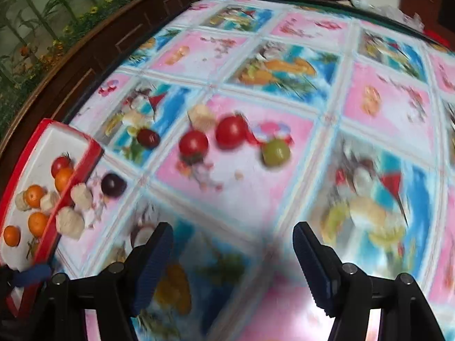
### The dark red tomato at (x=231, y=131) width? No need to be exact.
29mm

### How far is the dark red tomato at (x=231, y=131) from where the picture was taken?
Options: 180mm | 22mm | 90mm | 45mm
180mm

